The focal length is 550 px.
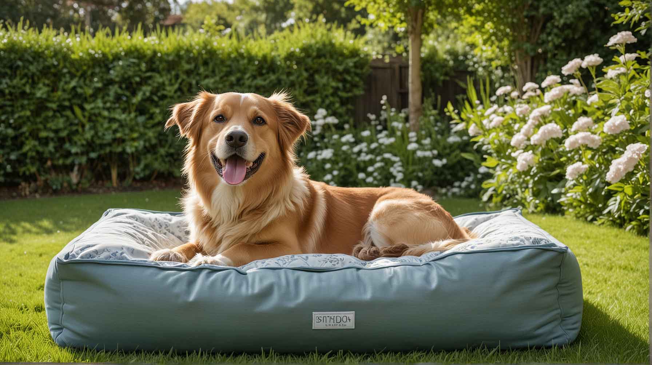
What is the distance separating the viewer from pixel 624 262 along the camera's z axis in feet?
14.0

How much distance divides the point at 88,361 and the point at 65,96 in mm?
6282

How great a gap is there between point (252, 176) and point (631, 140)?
3605mm

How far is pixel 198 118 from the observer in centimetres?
340

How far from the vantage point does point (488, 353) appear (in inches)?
101

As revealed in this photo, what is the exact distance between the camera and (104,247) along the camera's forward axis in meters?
2.81

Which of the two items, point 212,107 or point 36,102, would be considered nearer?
point 212,107

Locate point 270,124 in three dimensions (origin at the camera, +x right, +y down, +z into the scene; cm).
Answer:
(-34, -36, 336)

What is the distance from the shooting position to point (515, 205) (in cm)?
673

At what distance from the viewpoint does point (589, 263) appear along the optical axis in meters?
4.32

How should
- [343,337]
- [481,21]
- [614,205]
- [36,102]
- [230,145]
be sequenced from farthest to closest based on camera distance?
[481,21] → [36,102] → [614,205] → [230,145] → [343,337]

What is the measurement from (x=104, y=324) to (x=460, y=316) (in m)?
1.65

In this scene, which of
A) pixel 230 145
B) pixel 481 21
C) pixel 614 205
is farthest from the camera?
pixel 481 21

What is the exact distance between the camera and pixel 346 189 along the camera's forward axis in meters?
4.03

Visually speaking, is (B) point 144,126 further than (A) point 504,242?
Yes

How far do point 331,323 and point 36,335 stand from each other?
1526 millimetres

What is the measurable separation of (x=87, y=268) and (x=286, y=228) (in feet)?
3.92

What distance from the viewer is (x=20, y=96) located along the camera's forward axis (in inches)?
304

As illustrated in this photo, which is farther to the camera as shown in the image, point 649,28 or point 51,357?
point 649,28

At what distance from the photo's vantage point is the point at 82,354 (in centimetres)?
252

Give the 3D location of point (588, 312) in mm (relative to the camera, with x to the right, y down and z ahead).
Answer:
(1529, 757, 3180)

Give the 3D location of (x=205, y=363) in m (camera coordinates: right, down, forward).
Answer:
(-0.53, 0.80, 2.40)

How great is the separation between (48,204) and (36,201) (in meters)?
0.43
